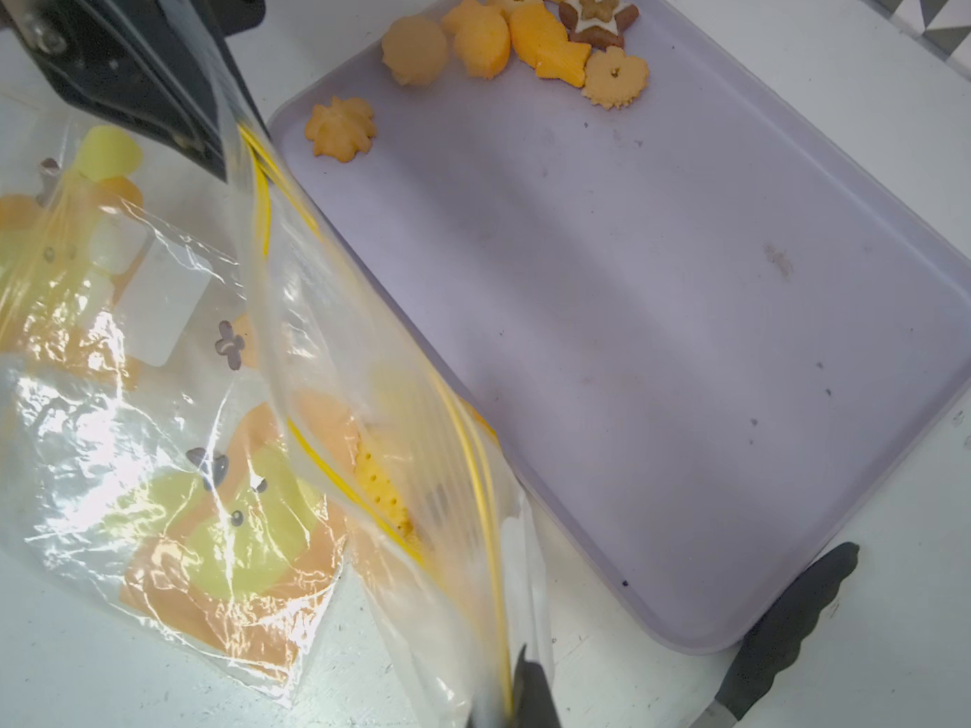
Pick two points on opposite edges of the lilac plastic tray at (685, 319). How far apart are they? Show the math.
Actual span ≈ 35.3 cm
Edges: (425, 89), (865, 498)
Apparent span = √((865 - 425)² + (498 - 89)²) = 601 px
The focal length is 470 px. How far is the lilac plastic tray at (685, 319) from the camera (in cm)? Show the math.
Distance = focal length × actual span / apparent span = 470 × 35.3 / 601 = 27.6 cm
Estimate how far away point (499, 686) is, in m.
0.077
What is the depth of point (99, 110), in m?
0.137
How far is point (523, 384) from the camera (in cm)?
26.5
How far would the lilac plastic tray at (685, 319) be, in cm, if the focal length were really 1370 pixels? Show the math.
Distance = focal length × actual span / apparent span = 1370 × 35.3 / 601 = 80.5 cm
